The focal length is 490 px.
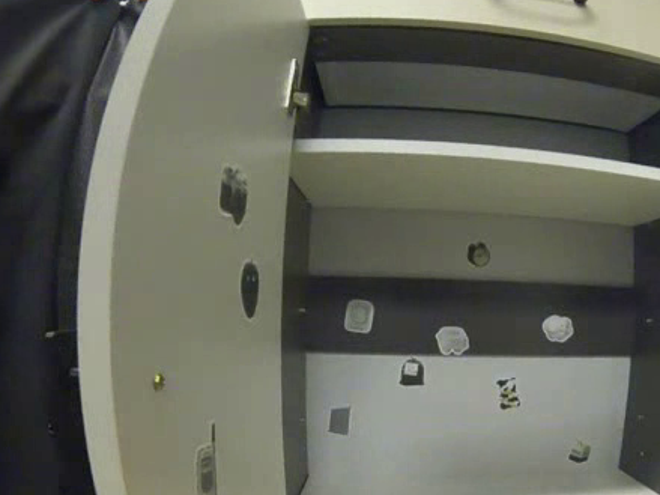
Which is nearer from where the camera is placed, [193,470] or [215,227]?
[193,470]

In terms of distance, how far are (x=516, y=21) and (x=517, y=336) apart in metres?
0.468

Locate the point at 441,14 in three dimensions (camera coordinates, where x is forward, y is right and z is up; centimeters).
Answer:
(42.2, 9.5, 27.0)

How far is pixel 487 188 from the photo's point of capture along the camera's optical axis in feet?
1.768

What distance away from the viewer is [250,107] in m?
0.298

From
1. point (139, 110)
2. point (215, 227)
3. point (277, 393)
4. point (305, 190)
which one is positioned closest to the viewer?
point (139, 110)

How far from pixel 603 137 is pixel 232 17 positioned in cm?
62.5

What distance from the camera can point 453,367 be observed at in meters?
0.632

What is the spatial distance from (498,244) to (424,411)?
0.292 m

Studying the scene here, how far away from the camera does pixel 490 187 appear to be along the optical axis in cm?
53.2

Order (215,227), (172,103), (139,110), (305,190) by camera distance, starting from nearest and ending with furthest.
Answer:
(139,110) → (172,103) → (215,227) → (305,190)

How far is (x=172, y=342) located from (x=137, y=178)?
78 millimetres

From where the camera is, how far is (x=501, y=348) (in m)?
0.626

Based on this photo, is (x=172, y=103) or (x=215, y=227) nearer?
(x=172, y=103)

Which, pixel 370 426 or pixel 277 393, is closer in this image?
pixel 277 393

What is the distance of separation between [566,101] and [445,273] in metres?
0.330

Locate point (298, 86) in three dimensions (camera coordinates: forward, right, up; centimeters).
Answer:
(43.1, -3.5, 17.3)

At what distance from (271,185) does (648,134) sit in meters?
0.569

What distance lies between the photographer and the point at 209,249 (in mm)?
241

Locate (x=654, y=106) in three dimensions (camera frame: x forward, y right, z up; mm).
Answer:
(537, 429, 252)

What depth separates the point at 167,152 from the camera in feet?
0.618

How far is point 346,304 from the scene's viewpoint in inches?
26.47

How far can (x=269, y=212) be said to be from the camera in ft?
1.194
